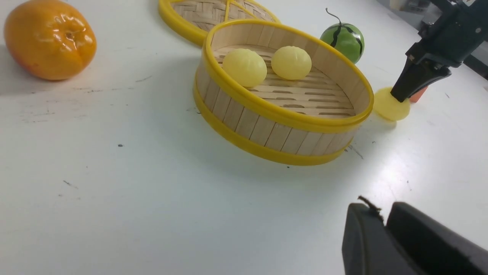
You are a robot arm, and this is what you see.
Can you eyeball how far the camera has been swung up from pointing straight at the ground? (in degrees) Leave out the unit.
51
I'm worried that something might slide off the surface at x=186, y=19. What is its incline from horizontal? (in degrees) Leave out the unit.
6
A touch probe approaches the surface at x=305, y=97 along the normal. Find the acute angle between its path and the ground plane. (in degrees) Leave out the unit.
87
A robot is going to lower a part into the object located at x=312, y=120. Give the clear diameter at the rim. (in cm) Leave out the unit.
19.3
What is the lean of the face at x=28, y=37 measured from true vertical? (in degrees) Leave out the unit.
29
